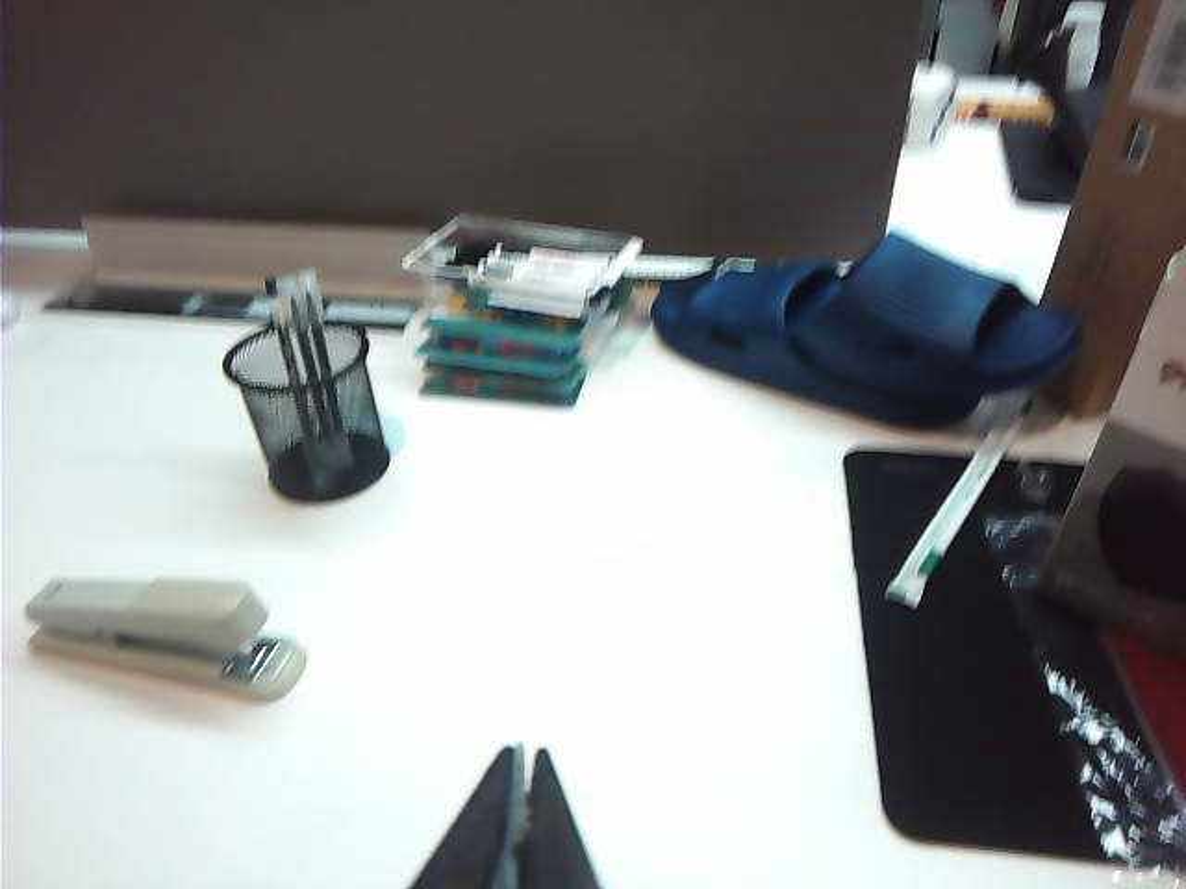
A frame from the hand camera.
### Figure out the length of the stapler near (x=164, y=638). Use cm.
15.3 centimeters or so.

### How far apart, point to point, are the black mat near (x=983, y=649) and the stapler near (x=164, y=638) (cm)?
Close to 44.4 centimeters.

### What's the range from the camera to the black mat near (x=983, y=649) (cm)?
45.1 centimeters, roughly.

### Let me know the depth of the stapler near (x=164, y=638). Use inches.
Looks like 18.4 inches.

